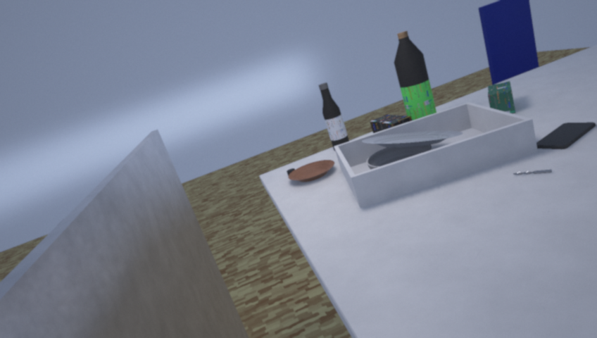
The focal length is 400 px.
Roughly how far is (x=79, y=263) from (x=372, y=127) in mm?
1004

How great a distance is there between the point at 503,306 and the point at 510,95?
825 mm

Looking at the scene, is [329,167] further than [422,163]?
Yes

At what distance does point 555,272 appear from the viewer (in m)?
0.51

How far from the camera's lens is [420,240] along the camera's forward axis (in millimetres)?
682

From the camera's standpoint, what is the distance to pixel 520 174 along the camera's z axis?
786mm

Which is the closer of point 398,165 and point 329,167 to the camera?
point 398,165

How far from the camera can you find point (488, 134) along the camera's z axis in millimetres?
844

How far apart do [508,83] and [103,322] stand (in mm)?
1224

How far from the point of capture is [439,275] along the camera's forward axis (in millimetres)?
579

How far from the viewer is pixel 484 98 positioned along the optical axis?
1402 mm

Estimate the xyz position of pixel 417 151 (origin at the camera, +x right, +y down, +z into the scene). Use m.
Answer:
(0.305, -0.044, 1.019)

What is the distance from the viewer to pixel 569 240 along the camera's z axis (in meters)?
0.56

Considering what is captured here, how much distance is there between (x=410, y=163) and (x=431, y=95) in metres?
0.44

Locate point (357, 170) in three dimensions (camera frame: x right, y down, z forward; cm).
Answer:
(16.6, 0.3, 111.3)

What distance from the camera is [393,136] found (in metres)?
1.09

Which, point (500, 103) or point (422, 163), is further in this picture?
point (500, 103)
